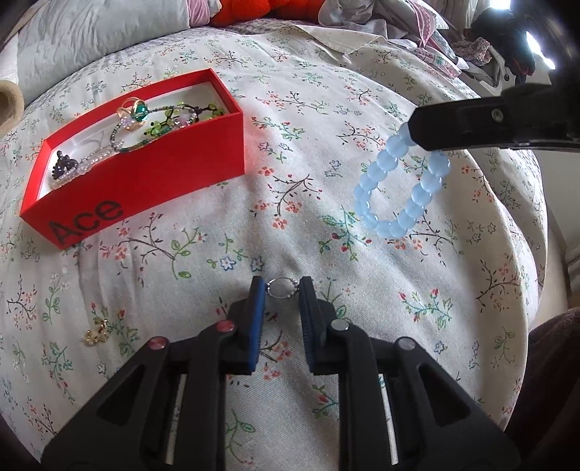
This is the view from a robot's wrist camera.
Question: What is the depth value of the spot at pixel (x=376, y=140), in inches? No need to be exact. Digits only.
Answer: 8

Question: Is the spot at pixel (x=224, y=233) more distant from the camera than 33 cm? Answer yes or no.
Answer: No

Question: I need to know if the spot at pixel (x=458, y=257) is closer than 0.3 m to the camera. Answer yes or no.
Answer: Yes

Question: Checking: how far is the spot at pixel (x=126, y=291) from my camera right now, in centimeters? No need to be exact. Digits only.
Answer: 11

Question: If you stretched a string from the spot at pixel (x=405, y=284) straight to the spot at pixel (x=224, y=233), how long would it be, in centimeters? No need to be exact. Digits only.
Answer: 13

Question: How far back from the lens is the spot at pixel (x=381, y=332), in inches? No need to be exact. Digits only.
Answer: 4

